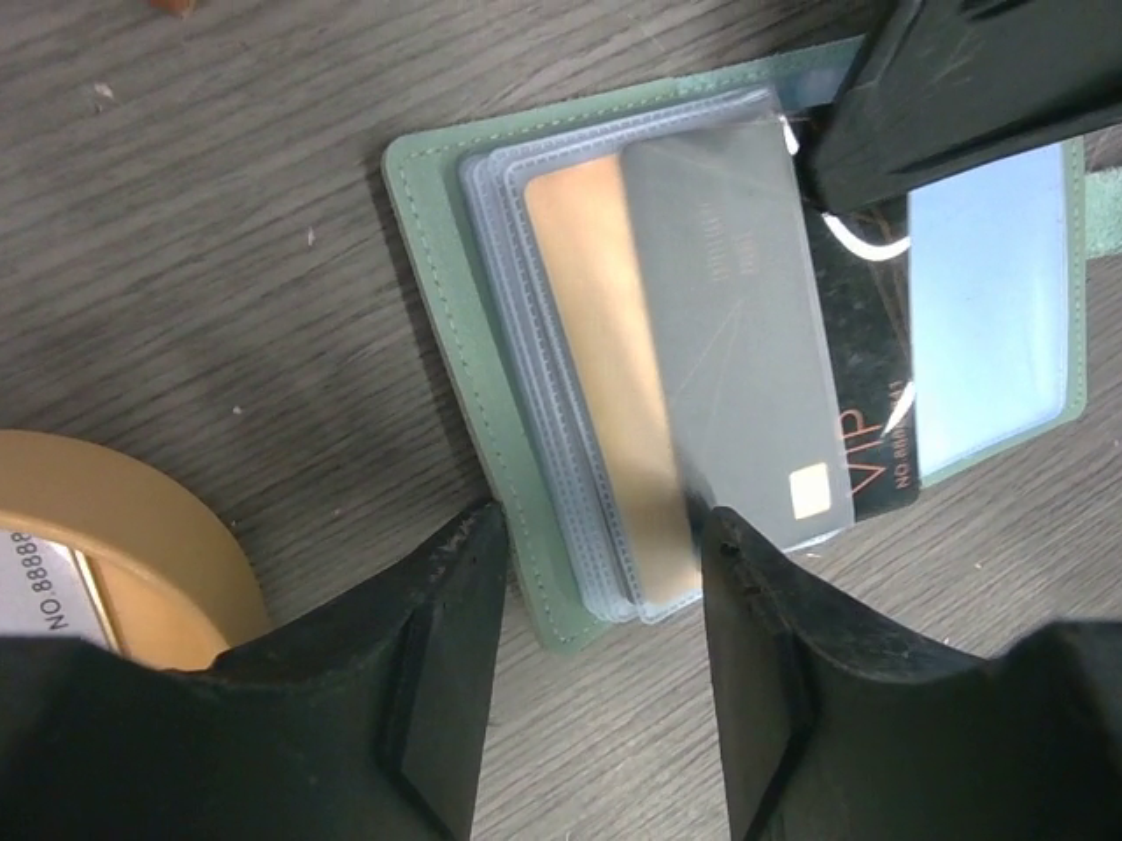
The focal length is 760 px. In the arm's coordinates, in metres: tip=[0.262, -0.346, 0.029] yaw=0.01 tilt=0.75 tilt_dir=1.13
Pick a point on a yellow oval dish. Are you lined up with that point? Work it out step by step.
Yellow oval dish: at (65, 510)
Going straight down, the gripper lands at: (600, 515)
Error right in the picture ≈ -0.081 m
Error up in the picture ≈ 0.019 m
Picture right, in the arm's axes = (cos(yaw), sin(yaw)) = (cos(0.01), sin(0.01)) = (1.000, 0.010)
Picture up, in the arm's axes = (-sin(yaw), cos(yaw)) = (-0.010, 1.000)
Move = error right · picture right + error up · picture up = -0.081 · (1.000, 0.010) + 0.019 · (-0.010, 1.000) = (-0.081, 0.018) m
New position = tip + move = (0.262, -0.346) + (-0.081, 0.018) = (0.181, -0.328) m
Distance to move = √((-0.081)² + 0.018²) = 0.083 m
Lined up (within 0.02 m)? 0.083 ≥ 0.02, so no
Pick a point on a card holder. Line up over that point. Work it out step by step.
Card holder: at (451, 281)
Going straight down, the gripper lands at: (600, 515)
Error right in the picture ≈ -0.026 m
Error up in the picture ≈ 0.045 m
Picture right, in the arm's axes = (cos(yaw), sin(yaw)) = (cos(0.01), sin(0.01)) = (1.000, 0.010)
Picture up, in the arm's axes = (-sin(yaw), cos(yaw)) = (-0.010, 1.000)
Move = error right · picture right + error up · picture up = -0.026 · (1.000, 0.010) + 0.045 · (-0.010, 1.000) = (-0.026, 0.045) m
New position = tip + move = (0.262, -0.346) + (-0.026, 0.045) = (0.236, -0.301) m
Distance to move = √((-0.026)² + 0.045²) = 0.052 m
Already lined up (within 0.02 m)? 0.052 ≥ 0.02, so no
